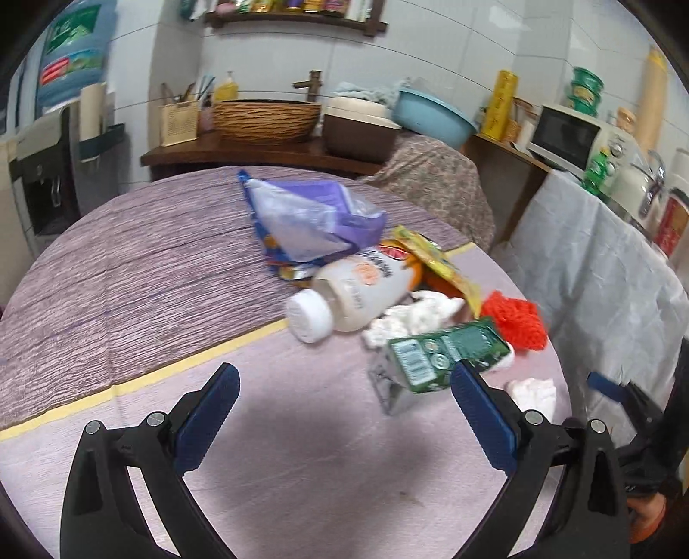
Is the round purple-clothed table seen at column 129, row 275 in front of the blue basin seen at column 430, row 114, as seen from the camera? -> yes
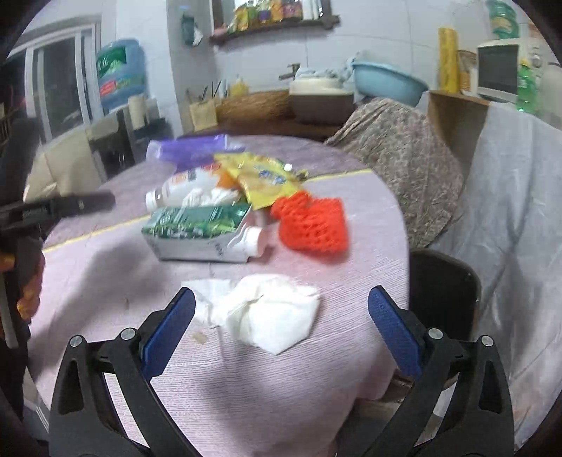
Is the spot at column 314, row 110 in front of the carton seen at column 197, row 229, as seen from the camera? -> no
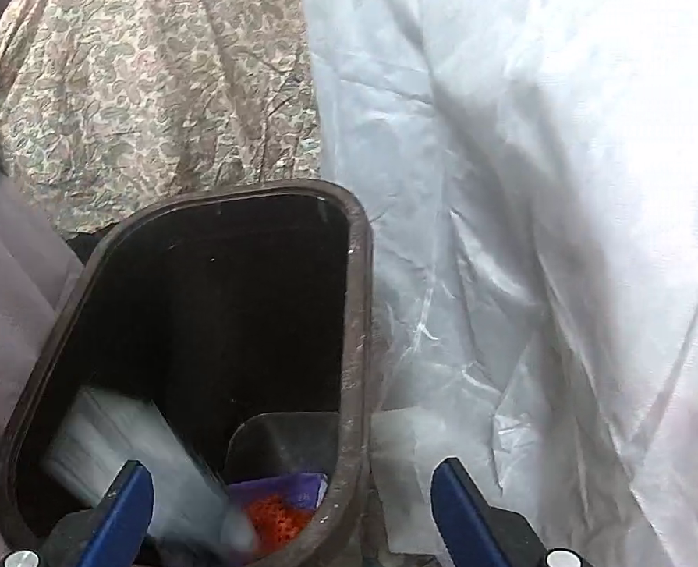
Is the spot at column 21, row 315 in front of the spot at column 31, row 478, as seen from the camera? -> no
